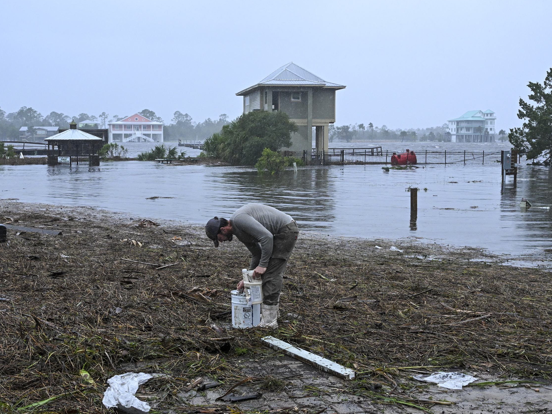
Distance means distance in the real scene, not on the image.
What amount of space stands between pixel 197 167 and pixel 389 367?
48.7 m

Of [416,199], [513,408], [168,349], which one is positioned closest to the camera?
[513,408]

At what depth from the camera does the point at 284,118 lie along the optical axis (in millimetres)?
58322

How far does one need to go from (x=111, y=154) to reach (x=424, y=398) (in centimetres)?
7143

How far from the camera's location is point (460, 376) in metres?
4.96

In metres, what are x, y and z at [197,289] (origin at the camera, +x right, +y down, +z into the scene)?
(-0.87, 0.92, 7.29)

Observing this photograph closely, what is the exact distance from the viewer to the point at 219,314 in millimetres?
6512

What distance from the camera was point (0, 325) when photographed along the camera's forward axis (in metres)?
5.65

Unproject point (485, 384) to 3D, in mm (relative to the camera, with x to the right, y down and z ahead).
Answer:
(1527, 1294, 4791)

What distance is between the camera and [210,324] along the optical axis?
609 cm

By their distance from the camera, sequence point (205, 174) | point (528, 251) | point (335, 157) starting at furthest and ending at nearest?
point (335, 157)
point (205, 174)
point (528, 251)

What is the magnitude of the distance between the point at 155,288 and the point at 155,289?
0.18 feet

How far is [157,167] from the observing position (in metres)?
53.4

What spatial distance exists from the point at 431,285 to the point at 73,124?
205ft

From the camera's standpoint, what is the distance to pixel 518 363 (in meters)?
5.30

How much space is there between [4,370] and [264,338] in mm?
2093

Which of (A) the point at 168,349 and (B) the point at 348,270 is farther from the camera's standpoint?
(B) the point at 348,270

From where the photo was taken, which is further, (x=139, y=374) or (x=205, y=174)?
(x=205, y=174)

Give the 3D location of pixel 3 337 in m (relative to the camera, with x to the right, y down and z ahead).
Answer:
(-2.23, 1.07, 5.34)

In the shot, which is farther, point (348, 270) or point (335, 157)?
point (335, 157)

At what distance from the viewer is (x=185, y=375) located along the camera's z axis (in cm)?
478

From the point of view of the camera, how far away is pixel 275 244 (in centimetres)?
622

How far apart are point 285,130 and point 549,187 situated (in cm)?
2810
